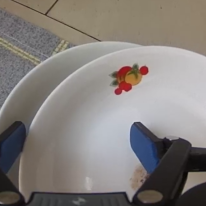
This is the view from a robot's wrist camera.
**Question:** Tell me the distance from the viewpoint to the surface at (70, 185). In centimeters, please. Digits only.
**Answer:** 14.2

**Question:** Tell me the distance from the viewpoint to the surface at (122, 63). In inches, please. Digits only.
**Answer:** 6.2

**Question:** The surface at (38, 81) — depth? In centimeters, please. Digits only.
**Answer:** 16.1

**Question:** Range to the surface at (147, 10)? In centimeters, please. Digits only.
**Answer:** 25.1

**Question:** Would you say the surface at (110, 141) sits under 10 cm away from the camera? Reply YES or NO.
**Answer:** NO.

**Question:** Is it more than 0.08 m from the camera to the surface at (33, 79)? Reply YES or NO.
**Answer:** YES.

